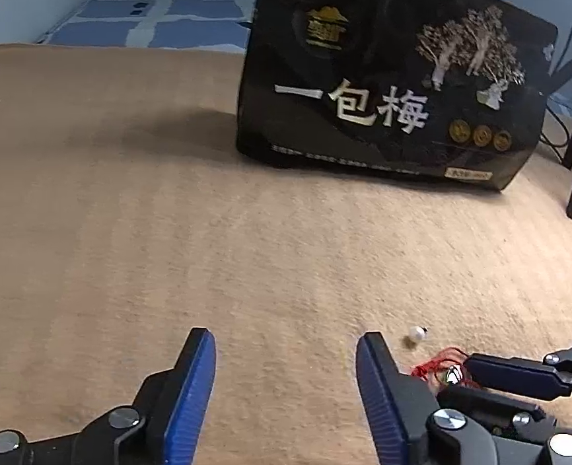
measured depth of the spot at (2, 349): 14.4 cm
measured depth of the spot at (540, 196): 33.5 cm
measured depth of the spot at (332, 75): 24.6 cm
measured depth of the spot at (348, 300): 20.6 cm
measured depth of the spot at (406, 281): 22.3 cm
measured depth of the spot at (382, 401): 8.9 cm
